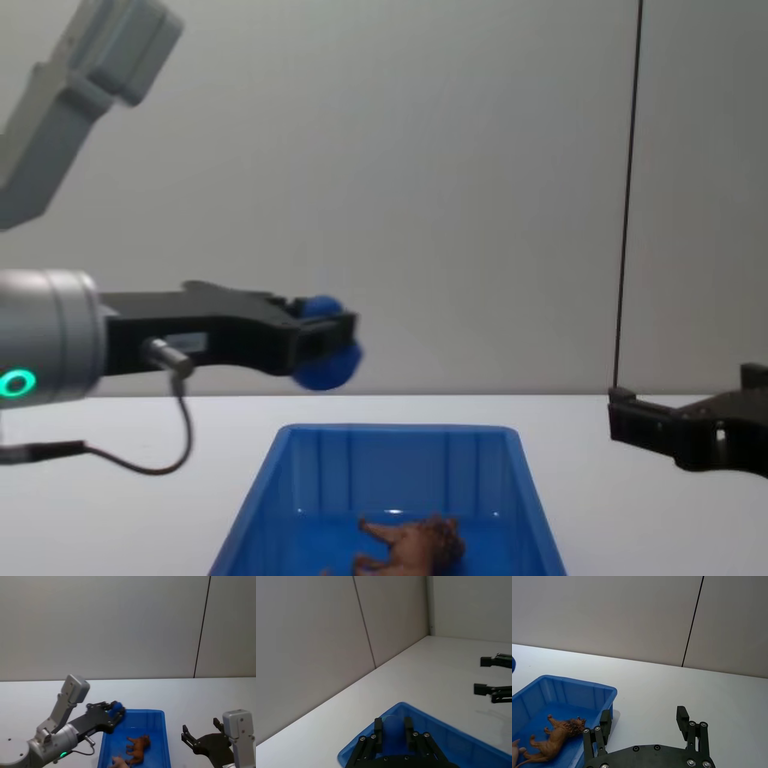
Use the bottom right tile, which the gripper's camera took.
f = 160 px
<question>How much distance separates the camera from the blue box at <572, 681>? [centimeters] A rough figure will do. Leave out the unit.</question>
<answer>34</answer>
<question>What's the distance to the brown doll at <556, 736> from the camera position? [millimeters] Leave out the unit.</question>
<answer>272</answer>
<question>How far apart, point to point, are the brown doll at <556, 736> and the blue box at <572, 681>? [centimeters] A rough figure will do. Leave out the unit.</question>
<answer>11</answer>
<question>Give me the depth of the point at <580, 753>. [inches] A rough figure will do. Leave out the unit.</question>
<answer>8</answer>
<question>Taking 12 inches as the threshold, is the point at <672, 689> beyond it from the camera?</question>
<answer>Yes.</answer>
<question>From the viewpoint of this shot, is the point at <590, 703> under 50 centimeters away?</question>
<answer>Yes.</answer>
